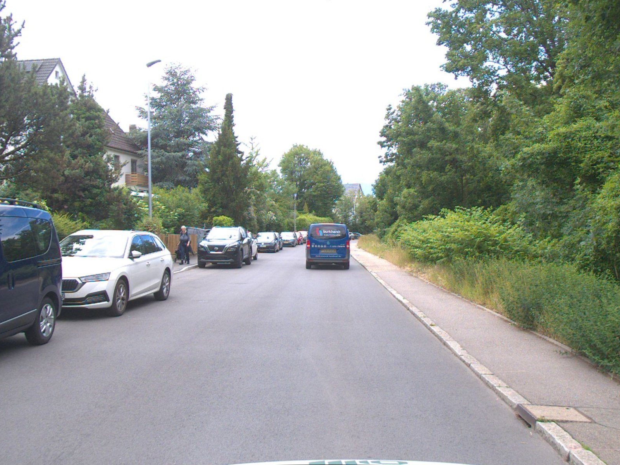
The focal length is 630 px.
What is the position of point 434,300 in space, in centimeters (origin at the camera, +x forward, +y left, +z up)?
(1379, -276, -143)

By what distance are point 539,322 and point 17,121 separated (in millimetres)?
12515

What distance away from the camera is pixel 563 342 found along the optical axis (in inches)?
318

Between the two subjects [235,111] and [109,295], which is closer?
[109,295]

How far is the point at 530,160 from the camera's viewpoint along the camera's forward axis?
16.8m

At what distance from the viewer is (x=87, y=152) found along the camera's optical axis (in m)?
25.4

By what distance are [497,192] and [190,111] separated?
1319 inches

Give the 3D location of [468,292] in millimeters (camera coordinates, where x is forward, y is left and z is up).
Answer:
(13915, -3549, -1278)

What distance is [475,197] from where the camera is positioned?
40201 millimetres

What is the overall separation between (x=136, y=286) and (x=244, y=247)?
49.9 feet

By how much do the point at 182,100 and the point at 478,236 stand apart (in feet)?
174

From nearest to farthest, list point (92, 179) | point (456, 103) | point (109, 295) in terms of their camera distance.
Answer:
point (109, 295) < point (92, 179) < point (456, 103)

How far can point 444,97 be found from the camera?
37.3 m

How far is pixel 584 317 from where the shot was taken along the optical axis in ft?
23.4

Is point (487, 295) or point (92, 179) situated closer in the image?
point (487, 295)

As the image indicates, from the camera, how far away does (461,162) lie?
34.8 metres

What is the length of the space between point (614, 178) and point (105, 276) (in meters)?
9.09

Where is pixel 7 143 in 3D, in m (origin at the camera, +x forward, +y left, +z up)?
(14.10, 6.74, 1.88)

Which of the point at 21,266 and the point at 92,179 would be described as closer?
the point at 21,266

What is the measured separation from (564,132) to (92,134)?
59.8ft

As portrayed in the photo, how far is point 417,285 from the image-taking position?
17845mm

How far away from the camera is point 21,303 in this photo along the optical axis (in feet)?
24.9

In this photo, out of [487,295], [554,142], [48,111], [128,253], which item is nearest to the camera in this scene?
[128,253]
